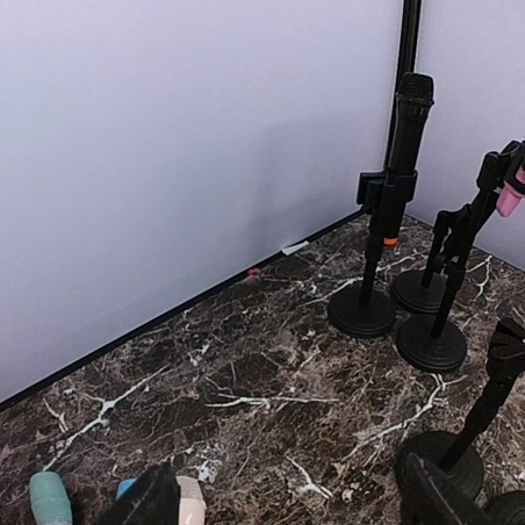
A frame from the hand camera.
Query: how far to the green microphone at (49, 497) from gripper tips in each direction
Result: 24 centimeters left, 26 centimeters down, 13 centimeters forward
